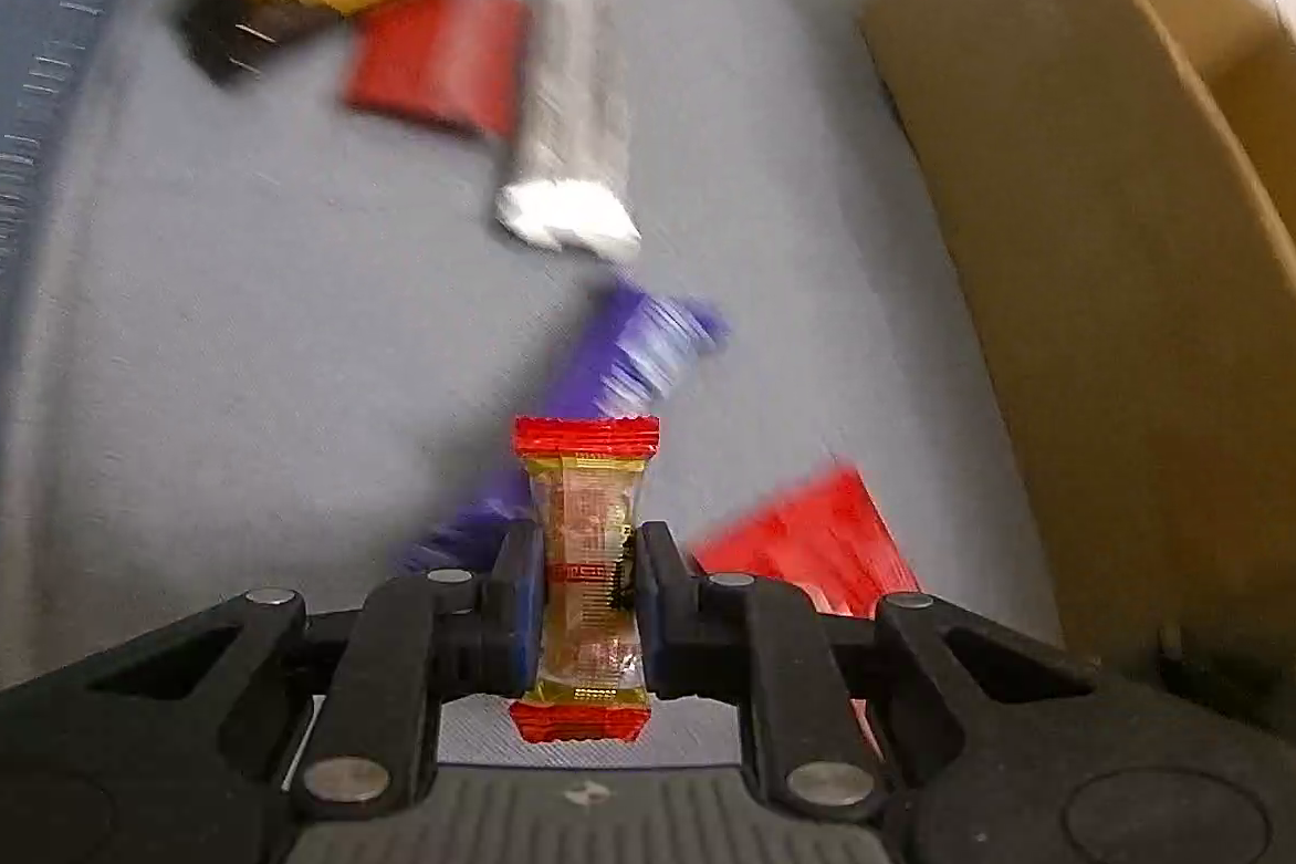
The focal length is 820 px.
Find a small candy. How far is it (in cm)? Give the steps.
Location: (584, 555)
Endpoints: (586, 419), (587, 738)
Size in pixels = sqrt((587 - 586)^2 + (738 - 419)^2) = 319 px
Actual size ≈ 5.9 cm
Depth = focal length * actual size / size in pixels = 820 * 5.9 / 319 = 15.2 cm
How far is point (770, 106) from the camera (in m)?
0.32
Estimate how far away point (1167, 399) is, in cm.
20.7
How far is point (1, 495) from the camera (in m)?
0.16
